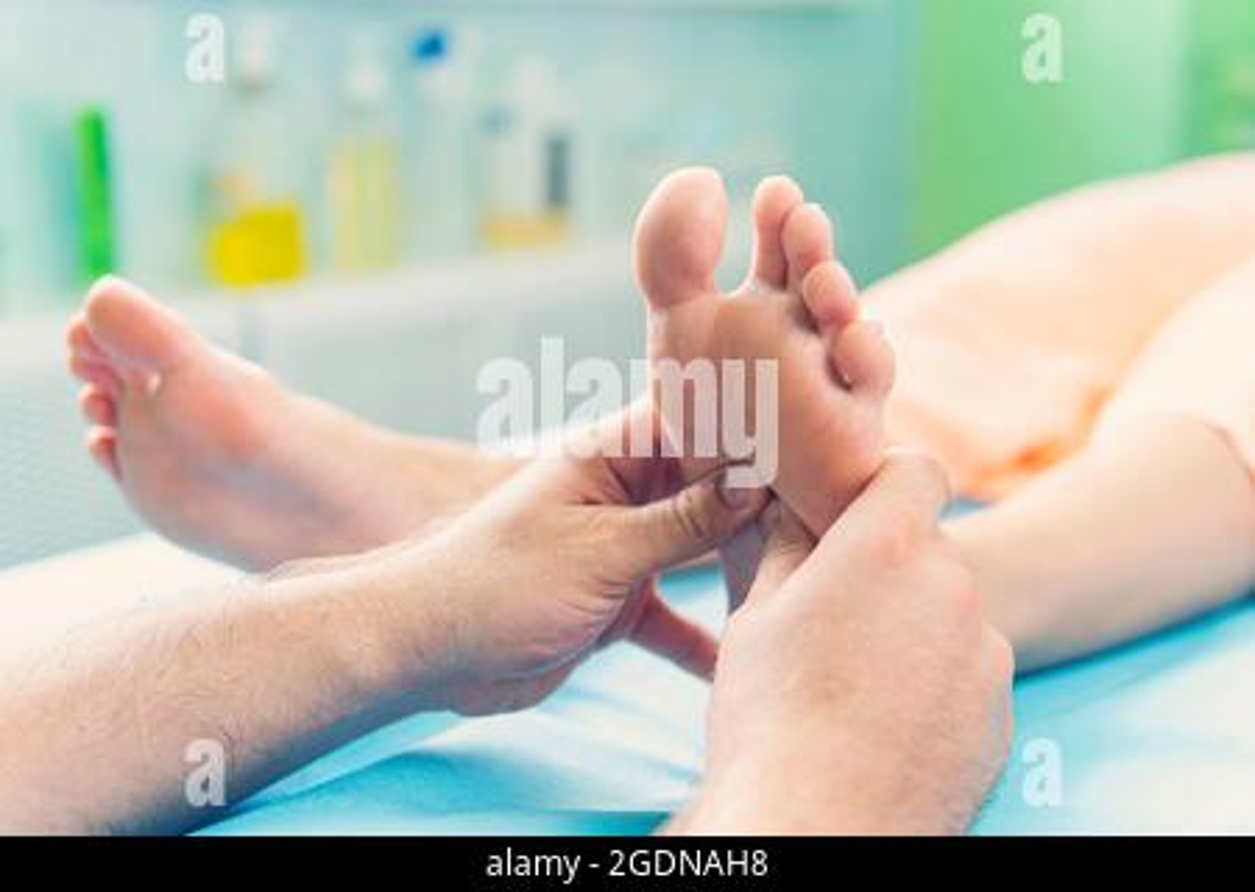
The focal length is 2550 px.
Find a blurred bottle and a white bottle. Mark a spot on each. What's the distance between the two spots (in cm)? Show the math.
Blurred bottle: at (255, 177), depth ≈ 201.8 cm
White bottle: at (366, 168), depth ≈ 210.1 cm
Offset in the image plane ≈ 8.1 cm
Depth offset = 210.1 - 201.8 = 8.3 cm
Distance = √(offset in the image plane² + depth offset²) = √(8.1² + 8.3²) = 11.6 cm
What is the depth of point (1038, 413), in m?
1.49
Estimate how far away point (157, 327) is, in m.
1.31
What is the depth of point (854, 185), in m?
2.58
